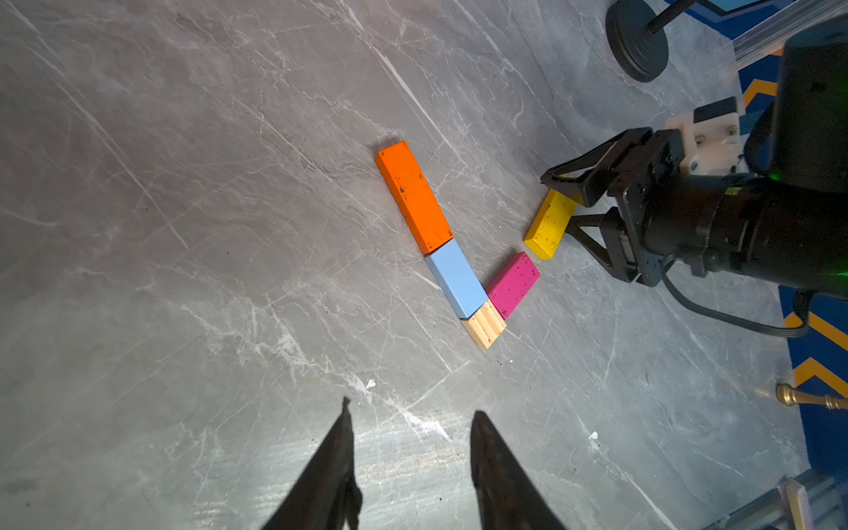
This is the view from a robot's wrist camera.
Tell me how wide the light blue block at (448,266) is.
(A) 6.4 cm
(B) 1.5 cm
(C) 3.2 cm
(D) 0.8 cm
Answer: C
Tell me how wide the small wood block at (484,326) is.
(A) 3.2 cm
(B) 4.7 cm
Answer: A
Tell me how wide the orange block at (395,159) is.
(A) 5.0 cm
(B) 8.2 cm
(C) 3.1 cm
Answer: C
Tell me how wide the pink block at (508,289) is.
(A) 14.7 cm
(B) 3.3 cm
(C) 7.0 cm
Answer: B
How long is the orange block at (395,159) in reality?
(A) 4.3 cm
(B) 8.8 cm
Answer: B
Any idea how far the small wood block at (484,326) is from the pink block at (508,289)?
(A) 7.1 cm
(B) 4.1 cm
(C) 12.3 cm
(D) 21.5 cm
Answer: B
